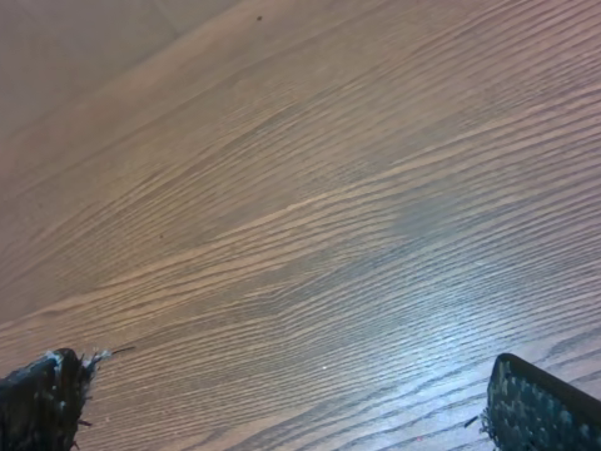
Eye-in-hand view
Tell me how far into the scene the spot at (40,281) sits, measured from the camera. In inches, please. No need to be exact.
18 in.
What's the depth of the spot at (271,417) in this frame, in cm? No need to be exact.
28 cm.
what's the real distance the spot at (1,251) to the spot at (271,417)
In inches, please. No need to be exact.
18 in.
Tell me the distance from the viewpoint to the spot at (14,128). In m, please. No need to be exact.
0.66 m.
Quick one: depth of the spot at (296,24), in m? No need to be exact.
0.49 m.
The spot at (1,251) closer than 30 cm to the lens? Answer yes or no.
No.
